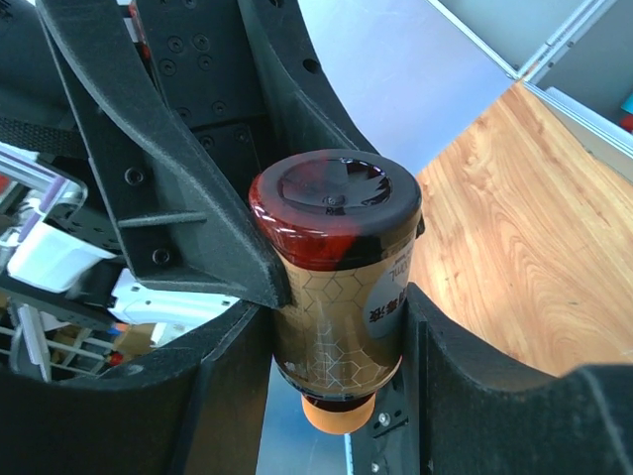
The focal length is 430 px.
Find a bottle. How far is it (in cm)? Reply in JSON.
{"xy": [334, 197], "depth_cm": 10.6}
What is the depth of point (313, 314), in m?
0.110
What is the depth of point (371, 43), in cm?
58.4
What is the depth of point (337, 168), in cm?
11.9
